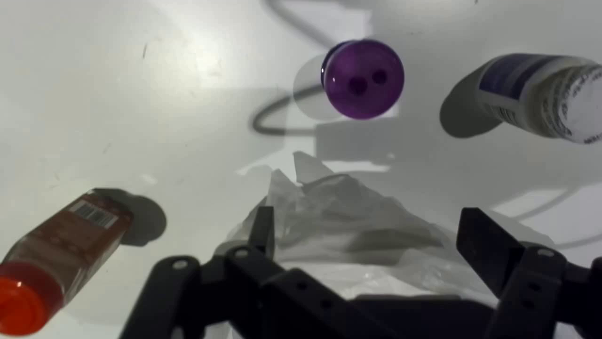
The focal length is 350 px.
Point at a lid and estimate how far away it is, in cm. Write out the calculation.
Pixel: (571, 100)
Endpoints: (571, 68), (571, 140)
Size in the image = 140 − 68 = 72 px
Physical size ≈ 3.7 cm
Depth = focal length × physical size / size in the image = 350 × 3.7 / 72 = 18.0 cm
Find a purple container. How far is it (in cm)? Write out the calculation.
Pixel: (362, 76)
Endpoints: (320, 79), (404, 79)
Size in the image = 404 − 320 = 84 px
Physical size ≈ 4.7 cm
Depth = focal length × physical size / size in the image = 350 × 4.7 / 84 = 19.6 cm
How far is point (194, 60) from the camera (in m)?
0.247
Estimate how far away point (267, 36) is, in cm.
24.1
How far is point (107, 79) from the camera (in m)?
0.251
